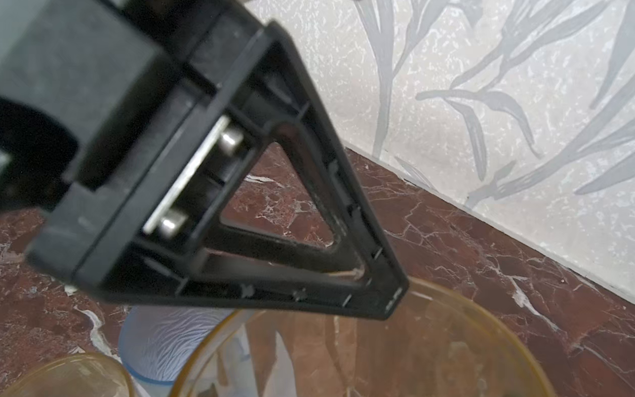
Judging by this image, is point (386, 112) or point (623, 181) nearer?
point (623, 181)

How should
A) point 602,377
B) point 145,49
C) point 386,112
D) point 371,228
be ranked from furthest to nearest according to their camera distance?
point 386,112 → point 602,377 → point 371,228 → point 145,49

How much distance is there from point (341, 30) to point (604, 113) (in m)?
0.43

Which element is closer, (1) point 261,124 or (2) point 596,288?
(1) point 261,124

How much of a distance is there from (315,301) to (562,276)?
510mm

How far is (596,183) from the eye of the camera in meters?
0.43

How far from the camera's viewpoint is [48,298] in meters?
0.44

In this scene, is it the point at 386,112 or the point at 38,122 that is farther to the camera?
the point at 386,112

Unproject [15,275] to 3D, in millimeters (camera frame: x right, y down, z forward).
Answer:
(-368, 90, 463)

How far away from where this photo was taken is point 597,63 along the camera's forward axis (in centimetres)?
38.3

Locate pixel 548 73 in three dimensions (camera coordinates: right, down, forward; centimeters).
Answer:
(30.3, -15.3, 42.3)

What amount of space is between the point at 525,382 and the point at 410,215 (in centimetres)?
48.4

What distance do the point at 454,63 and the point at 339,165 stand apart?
495mm

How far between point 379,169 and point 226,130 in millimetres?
569

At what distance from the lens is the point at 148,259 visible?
3.10 inches

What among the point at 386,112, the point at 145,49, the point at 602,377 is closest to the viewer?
the point at 145,49

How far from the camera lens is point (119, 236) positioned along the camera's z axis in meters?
0.07

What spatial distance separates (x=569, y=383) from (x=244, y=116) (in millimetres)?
460

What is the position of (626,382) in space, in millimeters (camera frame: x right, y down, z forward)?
(358, 199, 349)

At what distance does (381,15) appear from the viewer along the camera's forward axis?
21.92 inches

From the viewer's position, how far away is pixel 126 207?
74 mm

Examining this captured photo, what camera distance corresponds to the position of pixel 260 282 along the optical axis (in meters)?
0.09

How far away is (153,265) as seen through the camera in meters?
0.08
